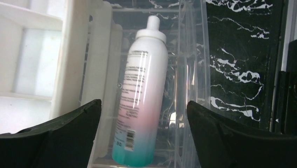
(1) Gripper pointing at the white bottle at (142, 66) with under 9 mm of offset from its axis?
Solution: no
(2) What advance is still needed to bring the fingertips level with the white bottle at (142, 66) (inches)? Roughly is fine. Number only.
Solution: 1
